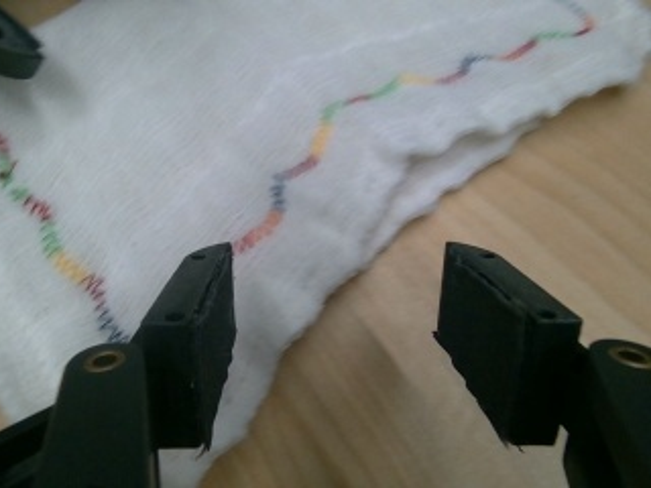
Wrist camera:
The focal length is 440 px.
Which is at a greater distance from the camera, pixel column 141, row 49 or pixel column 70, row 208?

pixel column 141, row 49

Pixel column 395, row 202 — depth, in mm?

144

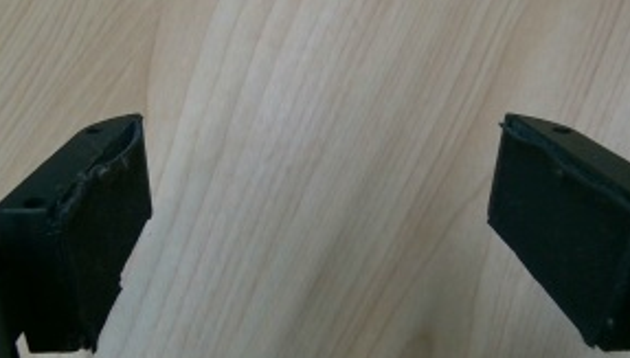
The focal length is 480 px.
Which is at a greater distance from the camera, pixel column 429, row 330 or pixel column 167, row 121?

pixel column 167, row 121

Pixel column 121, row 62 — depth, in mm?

179

